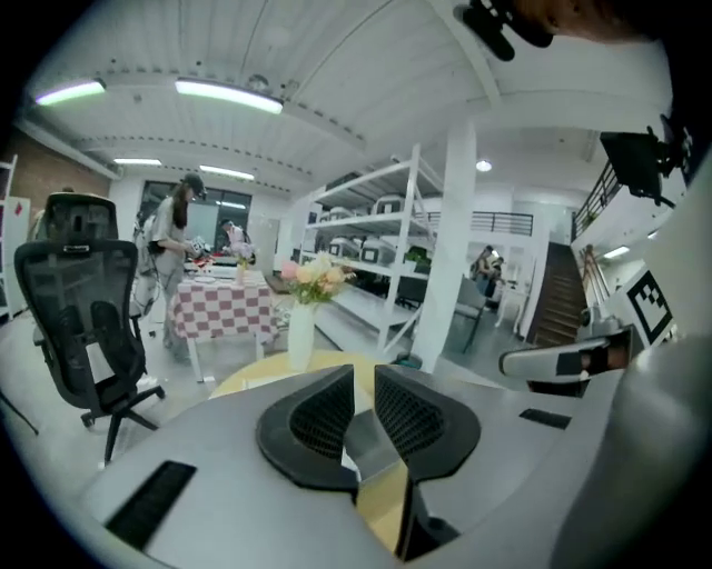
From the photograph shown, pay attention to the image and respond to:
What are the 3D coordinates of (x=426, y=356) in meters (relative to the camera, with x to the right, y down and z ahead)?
(0.625, 0.694, 1.467)

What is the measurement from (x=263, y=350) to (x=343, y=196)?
2.015 metres

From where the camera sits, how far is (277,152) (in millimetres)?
2737

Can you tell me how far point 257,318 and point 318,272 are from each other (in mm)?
988

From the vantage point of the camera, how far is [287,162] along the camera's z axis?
316.9cm

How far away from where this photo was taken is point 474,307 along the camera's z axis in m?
1.597

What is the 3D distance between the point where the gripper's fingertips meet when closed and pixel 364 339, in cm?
189.2

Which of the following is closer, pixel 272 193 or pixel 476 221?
pixel 272 193

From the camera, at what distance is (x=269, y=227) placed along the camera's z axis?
15.393ft

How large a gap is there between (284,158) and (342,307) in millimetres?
3400

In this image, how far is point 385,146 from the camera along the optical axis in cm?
209.4

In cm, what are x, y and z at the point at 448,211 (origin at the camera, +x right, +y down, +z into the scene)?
(79.3, -64.5, 135.2)

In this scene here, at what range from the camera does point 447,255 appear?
137.5 centimetres

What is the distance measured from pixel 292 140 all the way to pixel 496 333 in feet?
16.021

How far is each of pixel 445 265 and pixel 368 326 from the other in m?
1.337

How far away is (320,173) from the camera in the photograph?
3.625 meters

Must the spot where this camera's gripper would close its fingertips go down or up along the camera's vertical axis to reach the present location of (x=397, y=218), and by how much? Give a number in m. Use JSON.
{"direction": "up", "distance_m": 0.541}

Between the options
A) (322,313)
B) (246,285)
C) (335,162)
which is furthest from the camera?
(335,162)

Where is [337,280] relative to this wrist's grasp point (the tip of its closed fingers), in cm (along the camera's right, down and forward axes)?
(-6.7, -6.0, 32.2)

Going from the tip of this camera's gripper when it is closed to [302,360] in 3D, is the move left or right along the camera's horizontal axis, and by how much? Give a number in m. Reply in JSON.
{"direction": "left", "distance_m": 0.179}

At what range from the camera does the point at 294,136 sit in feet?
7.268

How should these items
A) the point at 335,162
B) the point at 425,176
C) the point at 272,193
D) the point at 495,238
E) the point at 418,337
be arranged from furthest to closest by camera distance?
the point at 495,238 > the point at 272,193 > the point at 335,162 > the point at 418,337 > the point at 425,176

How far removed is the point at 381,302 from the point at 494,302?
499.3 centimetres

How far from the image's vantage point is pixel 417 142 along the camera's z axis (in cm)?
177.6

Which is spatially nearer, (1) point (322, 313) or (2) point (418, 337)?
(2) point (418, 337)

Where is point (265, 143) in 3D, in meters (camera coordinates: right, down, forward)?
(-1.795, -2.636, 2.388)
